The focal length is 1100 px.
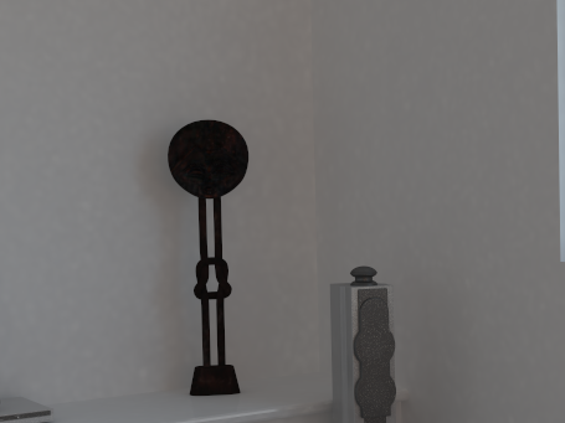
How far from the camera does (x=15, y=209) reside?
170 inches

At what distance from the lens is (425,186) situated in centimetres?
441

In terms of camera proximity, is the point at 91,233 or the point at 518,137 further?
the point at 91,233

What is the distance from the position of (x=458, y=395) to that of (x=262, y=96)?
160cm

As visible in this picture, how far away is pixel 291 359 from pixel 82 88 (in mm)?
1534

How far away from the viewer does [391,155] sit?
458cm

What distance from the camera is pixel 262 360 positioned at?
16.1 feet

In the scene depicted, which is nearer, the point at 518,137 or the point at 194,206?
the point at 518,137

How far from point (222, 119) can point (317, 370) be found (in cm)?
123

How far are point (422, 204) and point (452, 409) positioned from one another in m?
0.83

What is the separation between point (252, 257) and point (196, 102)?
726 mm

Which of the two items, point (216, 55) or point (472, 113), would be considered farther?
point (216, 55)

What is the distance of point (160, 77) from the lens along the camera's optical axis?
183 inches

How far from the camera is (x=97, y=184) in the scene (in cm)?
450

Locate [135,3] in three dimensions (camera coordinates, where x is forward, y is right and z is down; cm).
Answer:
(460, -61, -86)

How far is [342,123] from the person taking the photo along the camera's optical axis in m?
4.88

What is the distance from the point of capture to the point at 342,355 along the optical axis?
413 centimetres

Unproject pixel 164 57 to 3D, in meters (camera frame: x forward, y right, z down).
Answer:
(4.67, -0.50, -0.65)

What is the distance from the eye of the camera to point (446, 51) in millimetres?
4289

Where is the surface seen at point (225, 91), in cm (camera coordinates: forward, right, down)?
(482, -25, -52)

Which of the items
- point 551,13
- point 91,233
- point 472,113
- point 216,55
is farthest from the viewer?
point 216,55

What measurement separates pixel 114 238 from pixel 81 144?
1.34ft

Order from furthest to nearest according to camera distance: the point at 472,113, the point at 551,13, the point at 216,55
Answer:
the point at 216,55 > the point at 472,113 > the point at 551,13
